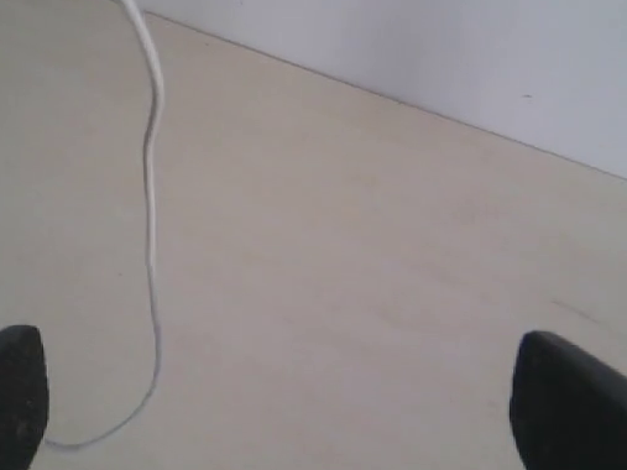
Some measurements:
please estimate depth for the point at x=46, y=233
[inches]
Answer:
15.8 inches
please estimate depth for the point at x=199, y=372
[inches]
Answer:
14.0 inches
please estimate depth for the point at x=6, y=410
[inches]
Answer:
3.4 inches
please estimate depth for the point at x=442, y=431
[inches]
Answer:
13.9 inches
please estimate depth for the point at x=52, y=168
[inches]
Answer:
17.1 inches
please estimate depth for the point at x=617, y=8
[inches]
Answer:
15.5 inches
